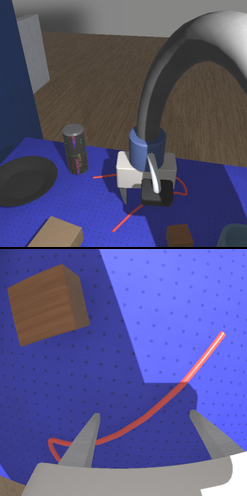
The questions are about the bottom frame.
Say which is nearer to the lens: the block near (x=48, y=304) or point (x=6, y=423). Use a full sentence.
Between the block near (x=48, y=304) and point (x=6, y=423), the one closer to the camera is the block near (x=48, y=304).
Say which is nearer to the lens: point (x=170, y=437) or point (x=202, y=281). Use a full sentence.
Between point (x=170, y=437) and point (x=202, y=281), the one closer to the camera is point (x=202, y=281).
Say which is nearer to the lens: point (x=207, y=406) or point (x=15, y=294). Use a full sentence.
Between point (x=207, y=406) and point (x=15, y=294), the one closer to the camera is point (x=15, y=294).
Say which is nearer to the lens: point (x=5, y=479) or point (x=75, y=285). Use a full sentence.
Between point (x=5, y=479) and point (x=75, y=285), the one closer to the camera is point (x=75, y=285).
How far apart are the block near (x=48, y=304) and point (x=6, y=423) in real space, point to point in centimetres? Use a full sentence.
The vector from the block near (x=48, y=304) to point (x=6, y=423) has a length of 15.9 cm.
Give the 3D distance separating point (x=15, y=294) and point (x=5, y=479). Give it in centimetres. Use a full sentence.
distance from point (x=15, y=294) to point (x=5, y=479) is roughly 236.7 cm
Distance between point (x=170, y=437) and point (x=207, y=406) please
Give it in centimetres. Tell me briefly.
Straight-line distance, point (x=170, y=437) to point (x=207, y=406): 4.9 cm.
